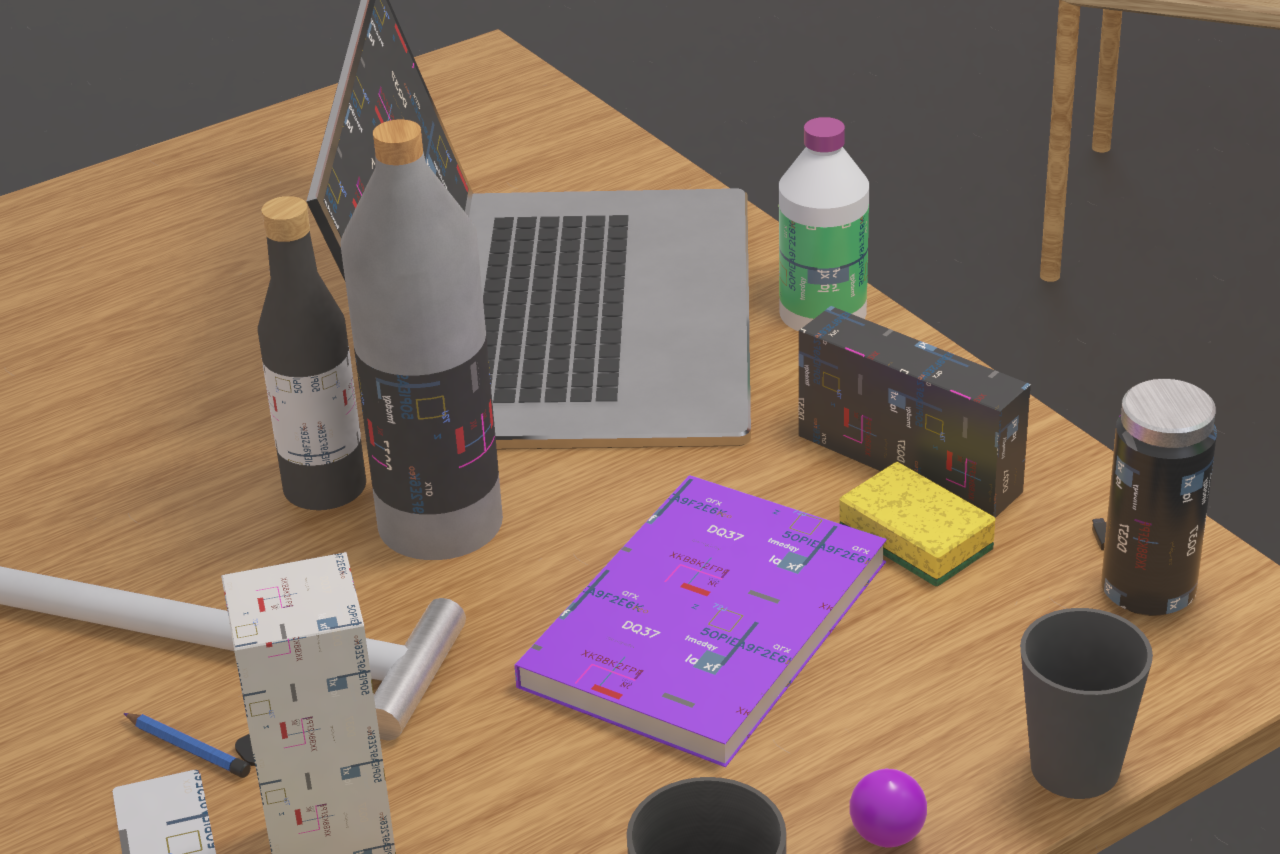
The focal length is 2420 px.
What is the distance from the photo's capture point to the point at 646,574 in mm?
1608

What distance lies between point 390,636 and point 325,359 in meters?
0.196

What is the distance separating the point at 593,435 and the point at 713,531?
0.498 feet

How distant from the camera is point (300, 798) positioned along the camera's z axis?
4.480ft

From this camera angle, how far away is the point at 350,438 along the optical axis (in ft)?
5.552

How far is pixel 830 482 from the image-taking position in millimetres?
1715

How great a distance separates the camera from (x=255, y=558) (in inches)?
65.77

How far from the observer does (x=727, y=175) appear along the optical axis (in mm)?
3691

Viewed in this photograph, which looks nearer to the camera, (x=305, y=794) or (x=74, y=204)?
(x=305, y=794)

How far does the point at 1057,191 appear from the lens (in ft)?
10.926

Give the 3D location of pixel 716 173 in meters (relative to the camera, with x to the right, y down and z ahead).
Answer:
(0.117, -0.388, 3.697)

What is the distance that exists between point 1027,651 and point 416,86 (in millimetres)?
773

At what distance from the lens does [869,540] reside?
5.342 feet

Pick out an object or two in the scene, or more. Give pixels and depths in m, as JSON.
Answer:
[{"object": "box", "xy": [310, 707], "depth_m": 1.329}, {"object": "bottle", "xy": [421, 356], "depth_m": 1.562}]

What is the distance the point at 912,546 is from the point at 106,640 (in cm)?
54.1

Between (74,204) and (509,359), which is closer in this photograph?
(509,359)

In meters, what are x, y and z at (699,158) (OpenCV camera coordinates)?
(0.092, -0.415, 3.736)
